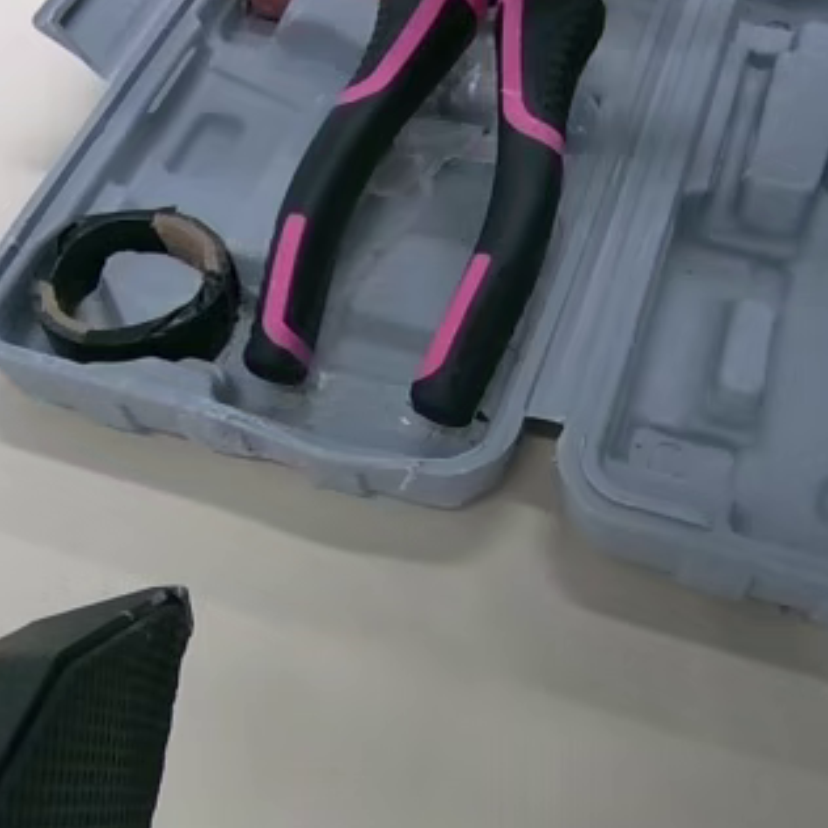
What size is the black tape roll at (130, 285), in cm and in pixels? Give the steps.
Physical size ≈ 4.5 cm
Opposite edges: (35, 288), (236, 282)
Apparent size = sqrt((236 - 35)^2 + (288 - 282)^2) = 201 px
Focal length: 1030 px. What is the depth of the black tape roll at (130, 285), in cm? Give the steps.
Distance = focal length * physical size / apparent size = 1030 * 4.5 / 201 = 23.1 cm
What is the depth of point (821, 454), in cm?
21.3
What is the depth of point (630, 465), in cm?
20.6
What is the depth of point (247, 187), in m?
0.258
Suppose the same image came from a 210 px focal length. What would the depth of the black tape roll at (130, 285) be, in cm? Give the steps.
Distance = focal length * physical size / apparent size = 210 * 4.5 / 201 = 4.7 cm
